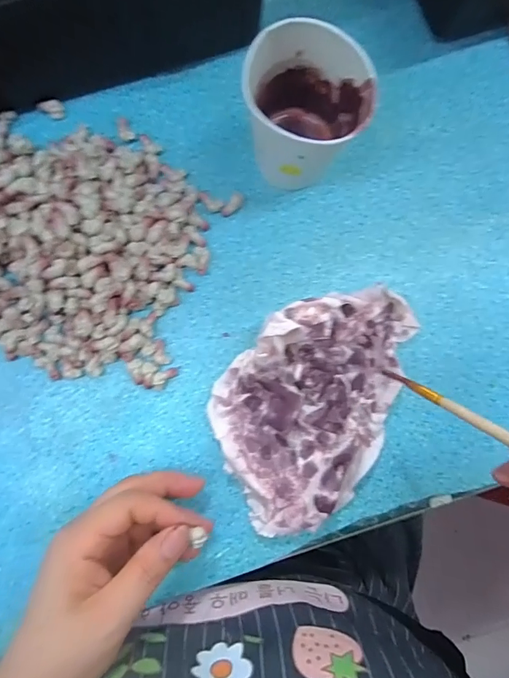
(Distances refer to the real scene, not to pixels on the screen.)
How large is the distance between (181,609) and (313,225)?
0.972 ft

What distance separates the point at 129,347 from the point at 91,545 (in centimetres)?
12.4

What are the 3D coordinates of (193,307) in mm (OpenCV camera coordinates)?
(-45, -23, 301)

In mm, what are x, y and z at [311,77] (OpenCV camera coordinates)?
(37, -169, 265)

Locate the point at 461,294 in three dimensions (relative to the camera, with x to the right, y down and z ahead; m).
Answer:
(0.154, -0.033, 0.308)

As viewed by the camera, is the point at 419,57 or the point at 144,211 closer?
the point at 144,211

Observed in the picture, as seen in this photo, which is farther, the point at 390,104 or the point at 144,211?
the point at 390,104

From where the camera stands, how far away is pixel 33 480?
28.8cm

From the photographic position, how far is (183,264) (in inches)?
11.58

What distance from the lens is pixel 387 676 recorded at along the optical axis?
8.94 inches

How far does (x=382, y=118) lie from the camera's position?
0.312m

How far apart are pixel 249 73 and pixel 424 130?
0.157m

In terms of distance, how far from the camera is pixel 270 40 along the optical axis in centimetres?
22.8

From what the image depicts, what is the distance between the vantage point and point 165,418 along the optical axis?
0.974 ft

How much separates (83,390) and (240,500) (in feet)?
0.456

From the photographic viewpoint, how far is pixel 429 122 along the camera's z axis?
311 mm

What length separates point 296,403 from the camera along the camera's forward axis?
0.282 meters

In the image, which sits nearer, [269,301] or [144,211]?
[144,211]

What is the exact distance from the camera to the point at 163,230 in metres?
0.280

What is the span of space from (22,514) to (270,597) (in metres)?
0.186

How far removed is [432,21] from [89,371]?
14.34 inches
